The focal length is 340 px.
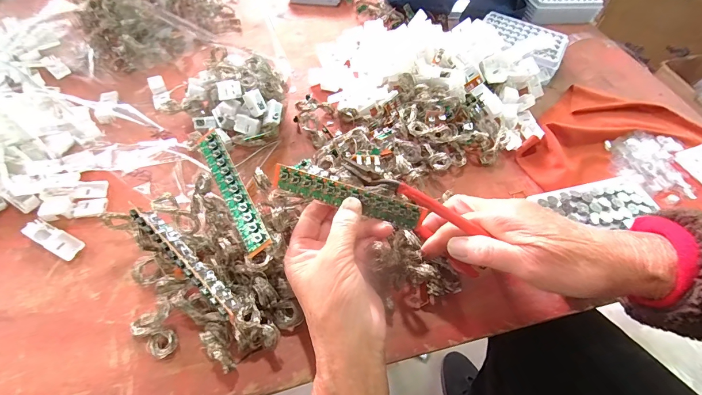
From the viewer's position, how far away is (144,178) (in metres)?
0.345

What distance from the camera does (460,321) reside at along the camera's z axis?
0.294 meters

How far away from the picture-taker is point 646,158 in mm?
414

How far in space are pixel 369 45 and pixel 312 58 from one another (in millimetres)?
84

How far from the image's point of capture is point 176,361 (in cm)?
26.8

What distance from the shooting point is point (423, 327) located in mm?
291

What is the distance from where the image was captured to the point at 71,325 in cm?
27.9

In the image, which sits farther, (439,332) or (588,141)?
(588,141)

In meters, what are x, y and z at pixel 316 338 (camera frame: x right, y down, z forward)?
(-0.023, 0.093, 0.224)

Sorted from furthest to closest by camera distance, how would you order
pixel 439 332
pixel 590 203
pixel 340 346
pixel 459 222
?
pixel 590 203, pixel 439 332, pixel 459 222, pixel 340 346

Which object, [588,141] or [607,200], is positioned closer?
[607,200]

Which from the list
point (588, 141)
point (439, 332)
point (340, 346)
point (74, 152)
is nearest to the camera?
point (340, 346)

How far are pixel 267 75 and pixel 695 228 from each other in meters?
0.392

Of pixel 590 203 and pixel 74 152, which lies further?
pixel 74 152

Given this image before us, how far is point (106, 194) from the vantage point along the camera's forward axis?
0.357 meters

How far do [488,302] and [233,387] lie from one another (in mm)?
226

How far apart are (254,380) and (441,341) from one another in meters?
0.153

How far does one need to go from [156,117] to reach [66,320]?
258mm

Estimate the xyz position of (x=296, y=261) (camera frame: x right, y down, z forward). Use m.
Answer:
(-0.042, 0.049, 0.260)

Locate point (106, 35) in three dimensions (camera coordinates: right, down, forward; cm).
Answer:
(-33.6, -22.2, 46.6)

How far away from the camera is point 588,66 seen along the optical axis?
0.519 metres

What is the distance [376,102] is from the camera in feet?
1.364

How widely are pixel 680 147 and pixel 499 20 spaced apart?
297 mm
